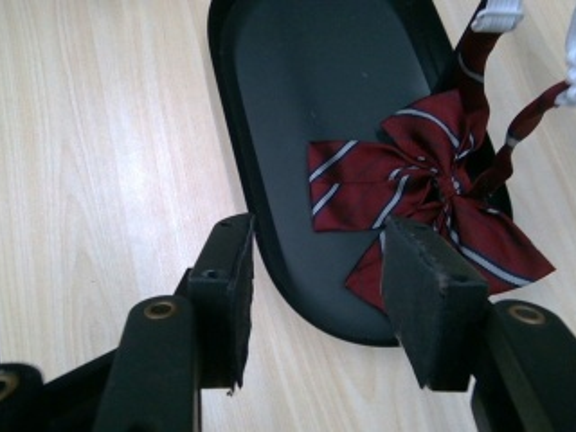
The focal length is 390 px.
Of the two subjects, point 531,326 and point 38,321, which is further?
point 38,321

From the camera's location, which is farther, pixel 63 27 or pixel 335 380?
pixel 63 27

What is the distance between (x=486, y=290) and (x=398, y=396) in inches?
8.15

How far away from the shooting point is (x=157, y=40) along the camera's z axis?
30.9 cm

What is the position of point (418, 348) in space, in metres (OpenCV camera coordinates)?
(0.026, 0.027, 0.079)

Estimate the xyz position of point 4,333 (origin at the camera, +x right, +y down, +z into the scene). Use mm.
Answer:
(-199, 83, 269)

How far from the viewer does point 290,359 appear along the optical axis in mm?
255

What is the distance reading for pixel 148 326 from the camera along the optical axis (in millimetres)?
64

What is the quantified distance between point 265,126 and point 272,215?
0.07 meters

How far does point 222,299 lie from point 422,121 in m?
0.22

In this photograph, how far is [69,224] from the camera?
0.28 m

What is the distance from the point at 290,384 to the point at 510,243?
0.16 metres

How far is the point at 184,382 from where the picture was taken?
0.174 feet

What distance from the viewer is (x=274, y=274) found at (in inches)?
10.16

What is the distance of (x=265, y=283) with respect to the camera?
0.871ft

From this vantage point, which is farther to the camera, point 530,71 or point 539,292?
point 530,71

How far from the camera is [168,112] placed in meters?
0.30
